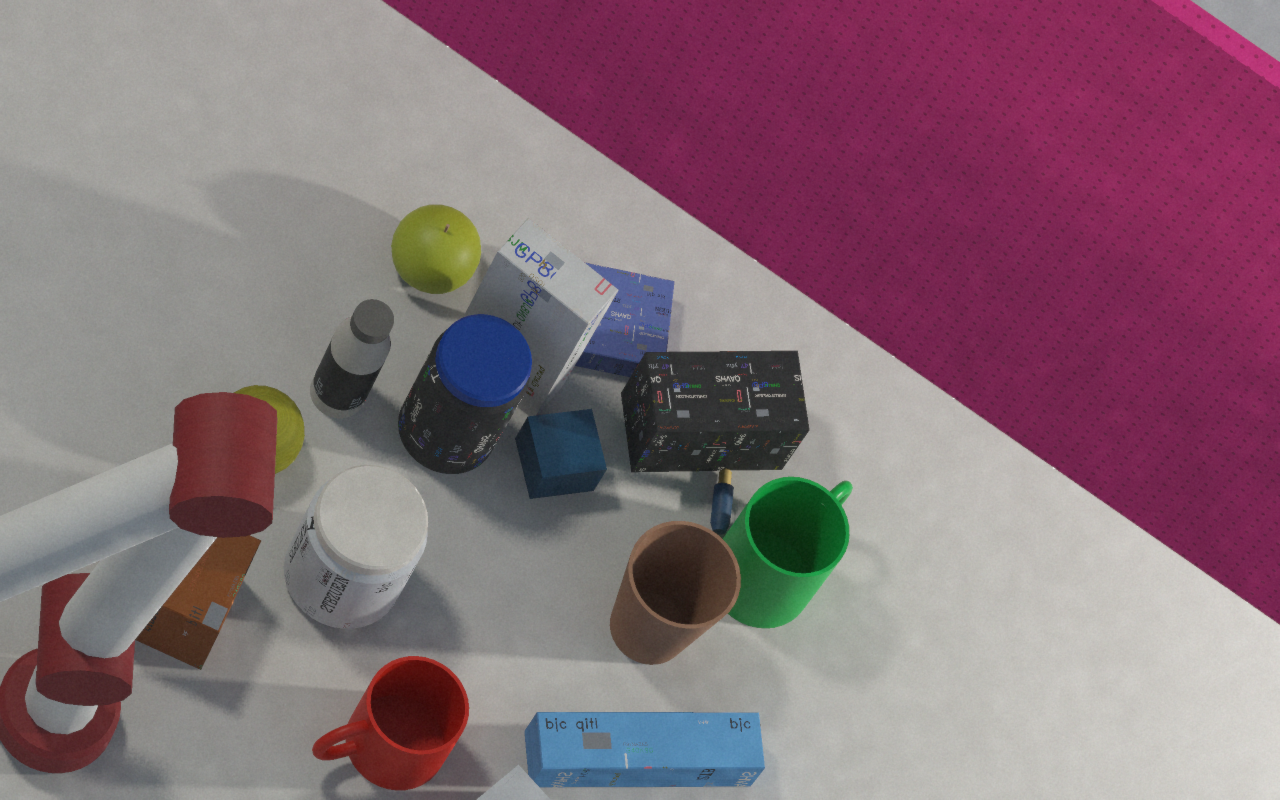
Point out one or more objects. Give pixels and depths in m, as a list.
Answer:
- plug (722, 503): 3.899 m
- box (644, 749): 3.771 m

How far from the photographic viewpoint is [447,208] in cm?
389.7

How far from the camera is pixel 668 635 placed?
3.769 meters

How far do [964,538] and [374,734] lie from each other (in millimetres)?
526

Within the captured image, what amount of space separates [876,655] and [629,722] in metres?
0.224

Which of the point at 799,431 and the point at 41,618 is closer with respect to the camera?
the point at 41,618

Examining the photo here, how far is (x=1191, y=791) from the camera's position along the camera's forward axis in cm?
391.6

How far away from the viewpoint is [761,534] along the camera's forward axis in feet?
12.824

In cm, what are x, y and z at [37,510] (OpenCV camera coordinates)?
(-38.4, 7.0, 330.7)

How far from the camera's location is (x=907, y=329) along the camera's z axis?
169.42 inches

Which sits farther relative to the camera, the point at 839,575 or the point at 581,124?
the point at 581,124

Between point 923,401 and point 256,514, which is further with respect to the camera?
point 923,401

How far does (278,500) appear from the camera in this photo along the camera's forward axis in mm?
3824

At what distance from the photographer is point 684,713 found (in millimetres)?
3791

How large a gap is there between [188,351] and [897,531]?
55.5 centimetres

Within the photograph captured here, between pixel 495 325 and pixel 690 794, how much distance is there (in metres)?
0.374

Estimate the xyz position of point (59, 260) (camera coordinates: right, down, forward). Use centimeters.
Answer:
(-43.2, -10.4, 385.9)

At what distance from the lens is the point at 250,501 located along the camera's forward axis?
326.7 centimetres
